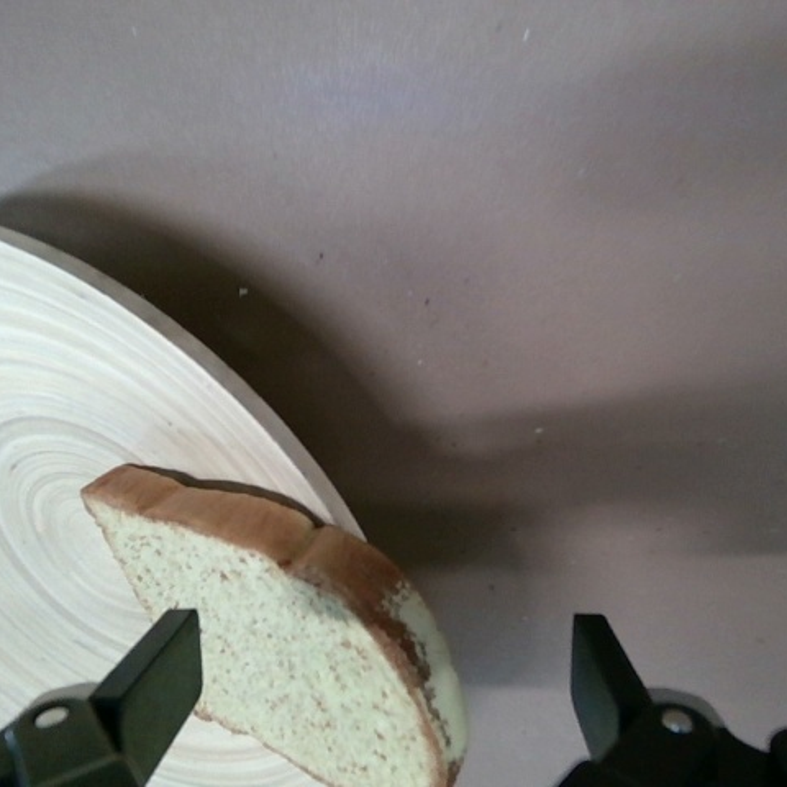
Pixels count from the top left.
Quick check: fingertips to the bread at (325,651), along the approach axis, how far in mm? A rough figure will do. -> around 12 millimetres
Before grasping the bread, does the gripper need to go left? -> yes
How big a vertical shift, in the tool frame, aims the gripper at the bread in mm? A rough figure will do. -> down 13 millimetres
